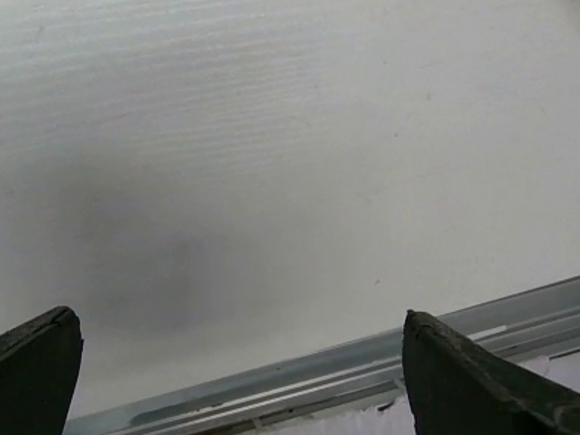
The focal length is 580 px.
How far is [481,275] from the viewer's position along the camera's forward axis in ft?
1.138

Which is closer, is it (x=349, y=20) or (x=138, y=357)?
(x=349, y=20)

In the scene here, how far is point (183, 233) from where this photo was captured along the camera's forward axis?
0.278 m

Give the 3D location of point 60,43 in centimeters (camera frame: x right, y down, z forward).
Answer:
(-9.1, -6.8, 22.9)

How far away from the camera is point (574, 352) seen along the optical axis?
395 mm

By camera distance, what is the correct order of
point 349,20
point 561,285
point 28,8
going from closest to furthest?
point 28,8, point 349,20, point 561,285

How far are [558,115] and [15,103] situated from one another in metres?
0.265

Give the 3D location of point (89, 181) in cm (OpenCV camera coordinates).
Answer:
(-8.8, -1.6, 25.4)

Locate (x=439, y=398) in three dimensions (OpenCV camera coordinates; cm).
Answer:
(3.0, 3.7, 11.8)

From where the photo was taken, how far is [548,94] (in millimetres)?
308

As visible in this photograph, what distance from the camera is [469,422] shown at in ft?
0.331

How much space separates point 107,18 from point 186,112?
49mm

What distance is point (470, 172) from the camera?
12.36 inches

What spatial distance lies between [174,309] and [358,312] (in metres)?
0.105

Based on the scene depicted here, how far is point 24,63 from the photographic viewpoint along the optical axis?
227 millimetres

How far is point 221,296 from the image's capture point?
29.9cm

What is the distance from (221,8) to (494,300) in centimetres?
23.7

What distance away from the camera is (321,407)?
0.352m

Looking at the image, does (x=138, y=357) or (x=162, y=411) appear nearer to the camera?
(x=138, y=357)

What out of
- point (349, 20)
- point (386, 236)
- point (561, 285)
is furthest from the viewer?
point (561, 285)

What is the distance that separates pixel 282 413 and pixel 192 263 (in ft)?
0.401

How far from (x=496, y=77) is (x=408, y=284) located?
0.118m

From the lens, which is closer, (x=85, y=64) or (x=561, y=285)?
(x=85, y=64)
